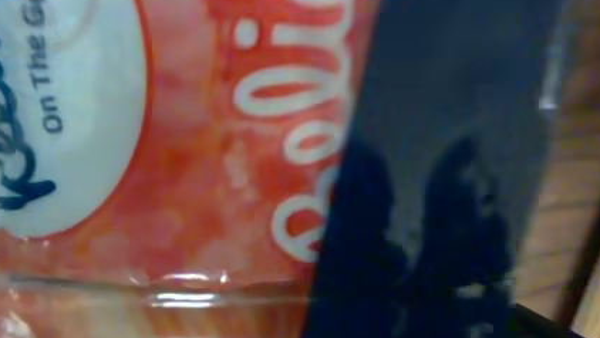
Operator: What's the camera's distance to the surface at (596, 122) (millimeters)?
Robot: 118 millimeters.
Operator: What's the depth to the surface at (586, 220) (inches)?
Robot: 5.0 inches.
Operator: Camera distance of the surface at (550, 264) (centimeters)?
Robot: 13.2 centimeters.
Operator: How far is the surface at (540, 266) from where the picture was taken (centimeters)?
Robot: 13.2 centimeters.
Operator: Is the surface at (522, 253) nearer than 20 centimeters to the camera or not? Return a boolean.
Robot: True
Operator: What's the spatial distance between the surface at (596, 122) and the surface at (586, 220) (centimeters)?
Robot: 2.6 centimeters.
